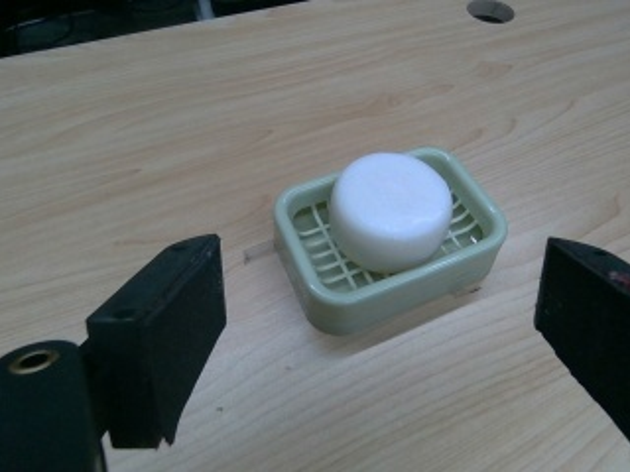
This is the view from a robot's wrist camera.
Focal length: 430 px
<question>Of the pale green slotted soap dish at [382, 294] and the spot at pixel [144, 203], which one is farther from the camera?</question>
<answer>the spot at pixel [144, 203]</answer>
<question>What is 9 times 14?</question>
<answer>126</answer>
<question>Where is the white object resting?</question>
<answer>It is resting in the pale green dish, which is on the tabletop.</answer>
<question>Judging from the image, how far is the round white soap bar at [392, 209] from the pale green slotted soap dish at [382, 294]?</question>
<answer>approximately 0.044 m</answer>
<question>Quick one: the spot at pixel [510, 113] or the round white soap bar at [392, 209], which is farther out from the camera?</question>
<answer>the spot at pixel [510, 113]</answer>
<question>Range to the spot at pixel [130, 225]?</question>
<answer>approximately 0.276 m</answer>
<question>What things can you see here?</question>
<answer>I can see a rounded white object like soap, a pale green slotted dish, a wood-grain tabletop with a round hole, and dark gripper fingers.</answer>
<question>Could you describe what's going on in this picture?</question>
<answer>A pale green slotted dish holding a rounded white object, which looks like a bar of soap, sits on a light wood-grain tabletop. Dark gripper fingers reach in from the left and right edges. A round hole in the tabletop is visible near the top right.</answer>
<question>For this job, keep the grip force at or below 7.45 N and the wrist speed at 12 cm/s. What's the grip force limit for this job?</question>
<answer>7.45 N</answer>
